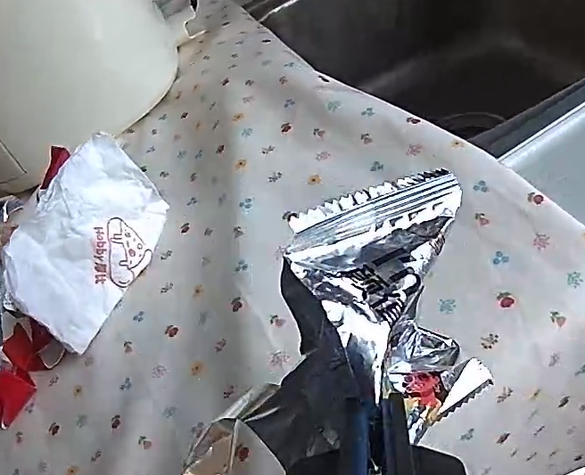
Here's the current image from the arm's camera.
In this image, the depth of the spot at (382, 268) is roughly 0.136 m.
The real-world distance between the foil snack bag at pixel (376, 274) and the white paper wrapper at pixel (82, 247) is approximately 0.212 m.
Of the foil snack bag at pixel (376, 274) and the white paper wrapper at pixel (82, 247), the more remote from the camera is the white paper wrapper.
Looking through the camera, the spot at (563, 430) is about 0.262 m away.
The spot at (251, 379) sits 0.234 m from the camera.
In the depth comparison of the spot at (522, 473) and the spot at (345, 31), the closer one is the spot at (522, 473).
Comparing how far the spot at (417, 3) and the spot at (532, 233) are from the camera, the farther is the spot at (417, 3).
